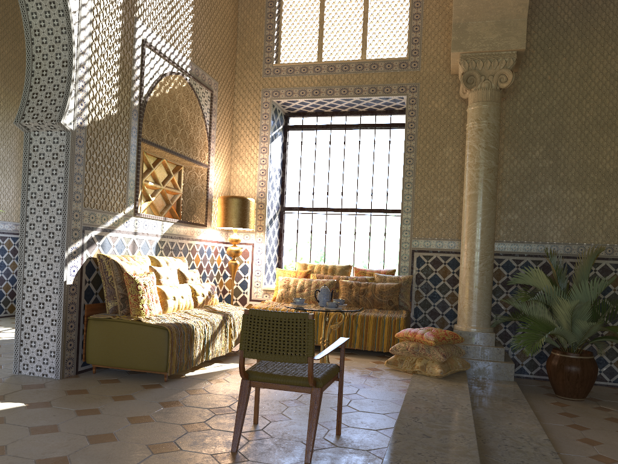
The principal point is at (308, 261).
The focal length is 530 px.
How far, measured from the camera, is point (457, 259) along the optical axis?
10.3m

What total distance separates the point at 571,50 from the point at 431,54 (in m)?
2.51

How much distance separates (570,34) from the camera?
9.79 metres

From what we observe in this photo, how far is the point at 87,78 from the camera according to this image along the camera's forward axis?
22.7 ft

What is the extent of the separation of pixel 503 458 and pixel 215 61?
8.75 meters

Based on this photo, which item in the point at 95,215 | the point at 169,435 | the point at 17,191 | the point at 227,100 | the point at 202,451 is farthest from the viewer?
the point at 17,191

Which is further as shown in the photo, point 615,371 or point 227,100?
point 227,100

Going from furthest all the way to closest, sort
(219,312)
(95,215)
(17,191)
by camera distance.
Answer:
(17,191)
(219,312)
(95,215)

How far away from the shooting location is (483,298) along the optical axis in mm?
9288

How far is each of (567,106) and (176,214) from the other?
7.45m

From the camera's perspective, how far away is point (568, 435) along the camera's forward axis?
660cm

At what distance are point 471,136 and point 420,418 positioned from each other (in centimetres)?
562

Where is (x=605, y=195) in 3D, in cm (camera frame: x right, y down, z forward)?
(533, -119, 962)

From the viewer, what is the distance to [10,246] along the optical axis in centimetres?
1223

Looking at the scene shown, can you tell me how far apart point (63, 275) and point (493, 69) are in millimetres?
7585

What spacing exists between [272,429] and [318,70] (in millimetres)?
8105

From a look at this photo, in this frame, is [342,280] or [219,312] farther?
[342,280]

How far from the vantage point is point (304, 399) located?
20.7ft

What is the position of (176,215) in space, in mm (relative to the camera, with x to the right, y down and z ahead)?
(-2441, -845, 9847)

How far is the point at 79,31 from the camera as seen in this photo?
6.73 metres

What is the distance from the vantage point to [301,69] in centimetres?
1110

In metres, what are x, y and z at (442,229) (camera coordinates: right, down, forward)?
(2.58, -0.63, 10.35)

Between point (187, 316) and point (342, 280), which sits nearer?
point (187, 316)
